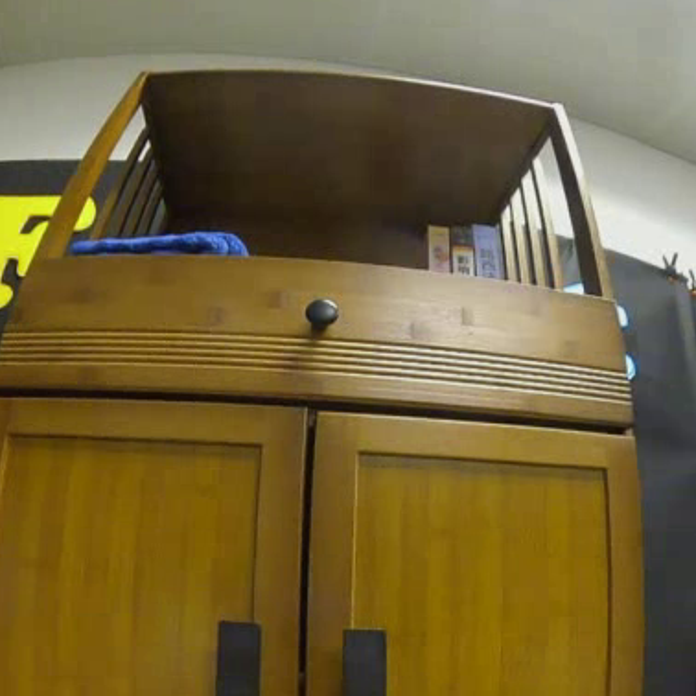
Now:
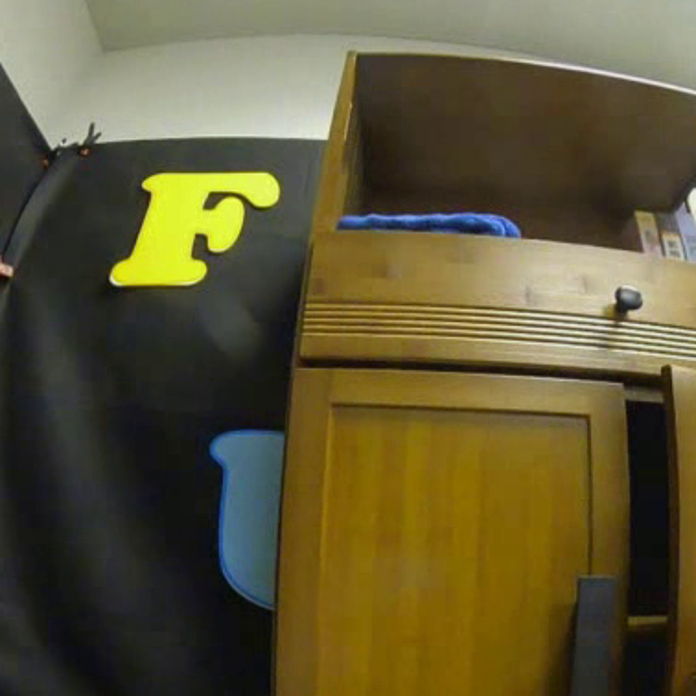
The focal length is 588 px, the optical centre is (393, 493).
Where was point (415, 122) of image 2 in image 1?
[204, 139]
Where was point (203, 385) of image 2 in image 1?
out of view
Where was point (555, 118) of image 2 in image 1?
[351, 132]
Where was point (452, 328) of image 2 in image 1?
[133, 354]
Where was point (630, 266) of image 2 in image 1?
[354, 280]
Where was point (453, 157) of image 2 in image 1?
[251, 176]
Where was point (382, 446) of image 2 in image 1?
[49, 476]
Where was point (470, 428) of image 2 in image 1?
[132, 457]
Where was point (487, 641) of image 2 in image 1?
[144, 681]
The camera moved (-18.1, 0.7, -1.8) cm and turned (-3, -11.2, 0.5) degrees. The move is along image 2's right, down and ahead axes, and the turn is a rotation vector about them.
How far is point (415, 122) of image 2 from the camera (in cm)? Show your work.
Same point in image 1: (204, 139)
Lens distortion: too large to triangulate
Depth ~ 77.3 cm
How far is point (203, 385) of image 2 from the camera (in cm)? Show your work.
Same point in image 1: out of view, so can't triangulate
Depth ~ 93.7 cm
